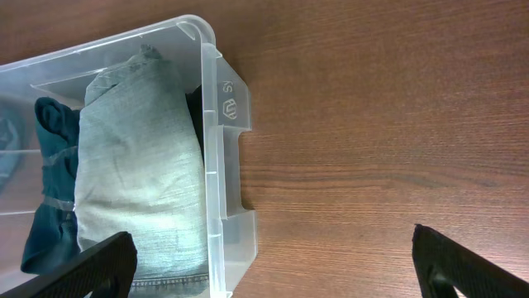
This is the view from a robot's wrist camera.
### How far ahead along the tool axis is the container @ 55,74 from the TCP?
approx. 0.25 metres

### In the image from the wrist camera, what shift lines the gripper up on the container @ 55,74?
left 0.25 metres, up 0.02 metres

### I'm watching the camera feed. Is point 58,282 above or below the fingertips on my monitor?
below

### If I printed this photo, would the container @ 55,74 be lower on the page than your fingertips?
no

